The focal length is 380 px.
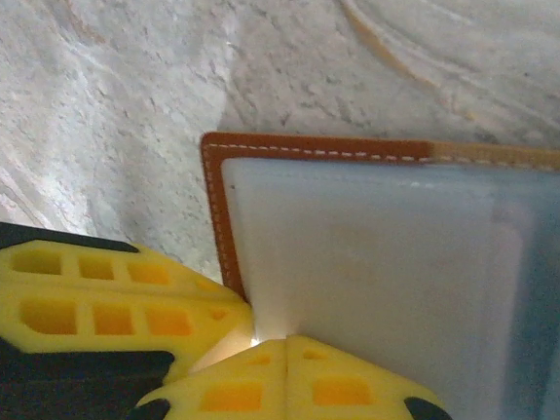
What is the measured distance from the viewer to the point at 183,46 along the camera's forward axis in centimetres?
9.5

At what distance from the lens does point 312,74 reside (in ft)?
0.258

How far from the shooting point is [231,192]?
9.5 centimetres

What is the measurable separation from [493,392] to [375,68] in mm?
65

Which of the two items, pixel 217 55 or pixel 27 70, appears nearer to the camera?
pixel 217 55

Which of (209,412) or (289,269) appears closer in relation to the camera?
(209,412)

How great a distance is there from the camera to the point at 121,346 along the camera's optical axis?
0.072 meters

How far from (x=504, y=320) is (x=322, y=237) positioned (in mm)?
37

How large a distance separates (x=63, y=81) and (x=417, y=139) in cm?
11.9

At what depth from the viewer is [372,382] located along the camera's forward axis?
0.068 metres

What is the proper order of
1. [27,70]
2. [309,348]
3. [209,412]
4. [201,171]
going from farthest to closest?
[27,70] > [201,171] > [309,348] > [209,412]

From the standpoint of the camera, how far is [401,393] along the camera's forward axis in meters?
0.064

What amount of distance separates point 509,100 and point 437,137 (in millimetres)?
13

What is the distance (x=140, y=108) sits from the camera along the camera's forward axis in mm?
112

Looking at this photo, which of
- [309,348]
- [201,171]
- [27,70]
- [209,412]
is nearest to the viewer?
[209,412]

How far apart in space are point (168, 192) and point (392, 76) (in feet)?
0.249

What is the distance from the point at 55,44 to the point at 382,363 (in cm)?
13.8

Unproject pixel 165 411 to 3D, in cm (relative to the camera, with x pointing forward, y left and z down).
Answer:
(6.1, 1.8, 3.2)

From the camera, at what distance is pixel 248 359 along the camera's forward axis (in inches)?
3.12

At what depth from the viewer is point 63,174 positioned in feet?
0.498

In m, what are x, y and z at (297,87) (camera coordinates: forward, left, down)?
(0.081, -0.004, -0.026)

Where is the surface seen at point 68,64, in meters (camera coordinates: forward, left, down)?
(0.125, 0.069, -0.048)
